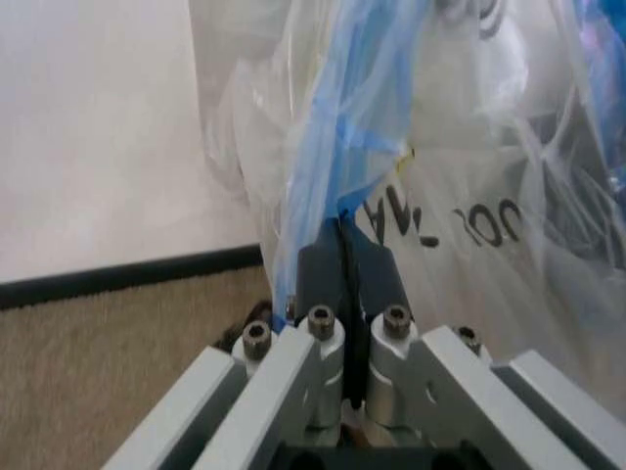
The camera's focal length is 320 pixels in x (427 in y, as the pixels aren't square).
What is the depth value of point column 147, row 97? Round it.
The camera is 39 centimeters from point column 147, row 97.
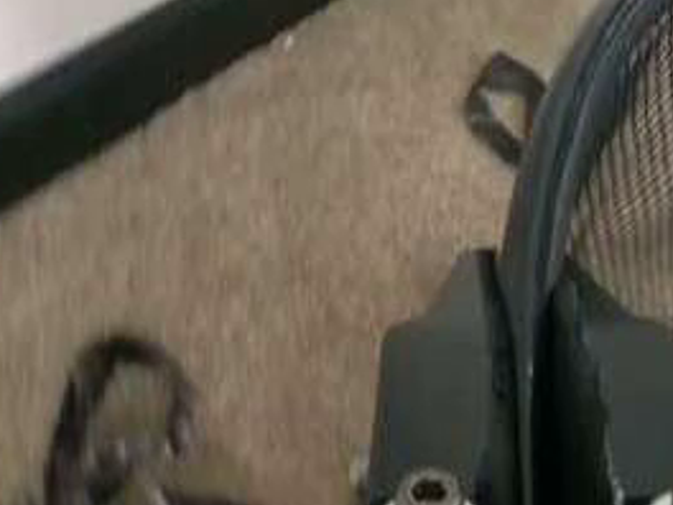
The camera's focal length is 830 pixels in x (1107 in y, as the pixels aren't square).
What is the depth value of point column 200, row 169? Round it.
The camera is 43 centimeters from point column 200, row 169.
